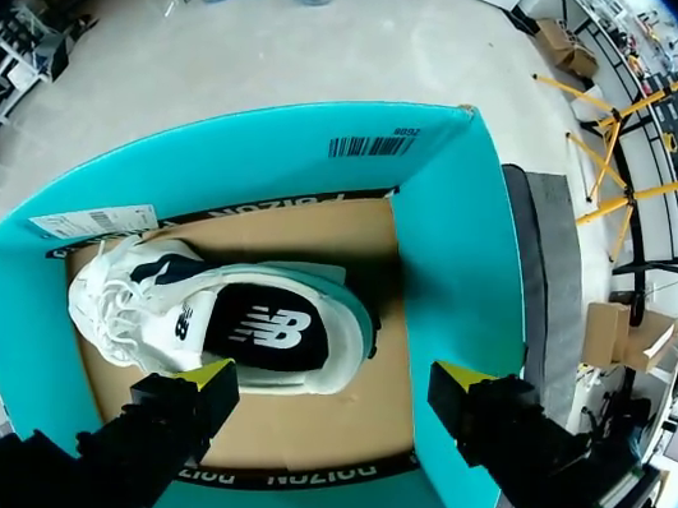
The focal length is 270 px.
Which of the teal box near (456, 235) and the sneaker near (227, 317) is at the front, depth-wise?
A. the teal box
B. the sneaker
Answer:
A. the teal box
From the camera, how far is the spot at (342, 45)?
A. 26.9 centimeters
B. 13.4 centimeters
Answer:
A. 26.9 centimeters
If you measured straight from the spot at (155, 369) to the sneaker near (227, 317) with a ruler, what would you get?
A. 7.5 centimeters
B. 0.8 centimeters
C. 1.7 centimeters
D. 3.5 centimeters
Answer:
A. 7.5 centimeters
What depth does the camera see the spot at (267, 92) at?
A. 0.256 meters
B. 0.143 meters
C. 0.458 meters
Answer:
A. 0.256 meters
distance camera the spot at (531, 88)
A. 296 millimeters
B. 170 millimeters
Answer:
A. 296 millimeters
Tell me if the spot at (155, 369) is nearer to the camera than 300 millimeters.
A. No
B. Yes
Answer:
B. Yes
